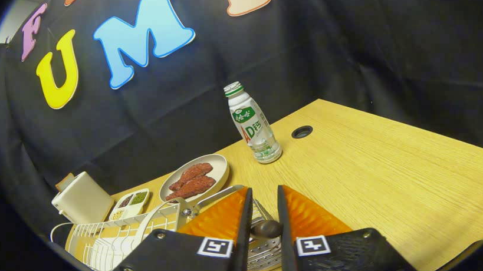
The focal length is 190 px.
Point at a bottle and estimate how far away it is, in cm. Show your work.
Pixel: (253, 124)
Opposite edges: (238, 130), (265, 115)
Apparent span = √((265 - 238)² + (130 - 115)²) = 31 px
True span ≈ 5.7 cm
Depth = focal length × true span / apparent span = 190 × 5.7 / 31 = 34.9 cm
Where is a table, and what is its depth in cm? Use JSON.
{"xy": [402, 187], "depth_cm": 17.8}
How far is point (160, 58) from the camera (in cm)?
51.6
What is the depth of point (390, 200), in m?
0.172
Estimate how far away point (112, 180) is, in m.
0.517
